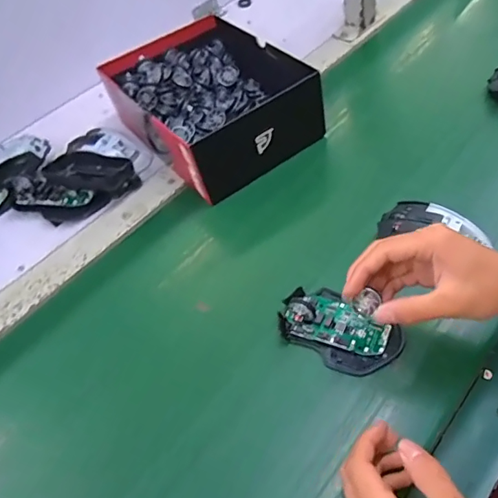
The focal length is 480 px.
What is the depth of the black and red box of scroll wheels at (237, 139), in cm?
62.4
